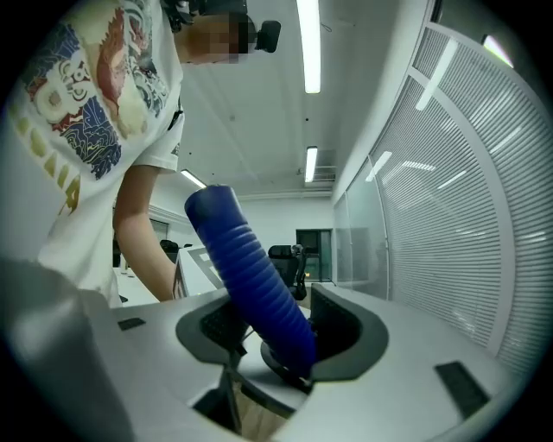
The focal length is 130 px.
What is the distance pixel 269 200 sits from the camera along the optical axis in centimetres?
470.9

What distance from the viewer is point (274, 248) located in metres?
1.823

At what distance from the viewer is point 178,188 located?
3831 millimetres

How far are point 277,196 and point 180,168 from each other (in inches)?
143.15

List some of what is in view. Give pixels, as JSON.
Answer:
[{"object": "blue grip", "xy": [251, 268]}]

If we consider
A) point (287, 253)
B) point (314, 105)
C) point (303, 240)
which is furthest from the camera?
point (303, 240)

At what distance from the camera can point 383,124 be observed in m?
1.168

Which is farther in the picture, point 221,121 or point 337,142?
point 337,142

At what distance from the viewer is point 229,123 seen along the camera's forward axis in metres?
2.451

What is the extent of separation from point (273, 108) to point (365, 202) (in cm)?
254.9

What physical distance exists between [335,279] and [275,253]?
9.198 ft

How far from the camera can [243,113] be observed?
226.5 centimetres

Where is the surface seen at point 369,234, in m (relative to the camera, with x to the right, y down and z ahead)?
(1.420, 0.249, 1.794)

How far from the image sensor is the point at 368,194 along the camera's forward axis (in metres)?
1.836

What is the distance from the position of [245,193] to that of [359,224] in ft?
12.884

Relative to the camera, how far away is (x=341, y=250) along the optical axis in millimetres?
3154

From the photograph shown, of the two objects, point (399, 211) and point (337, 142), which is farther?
point (337, 142)

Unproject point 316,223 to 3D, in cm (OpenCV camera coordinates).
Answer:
(129.7, 15.7, 435.5)
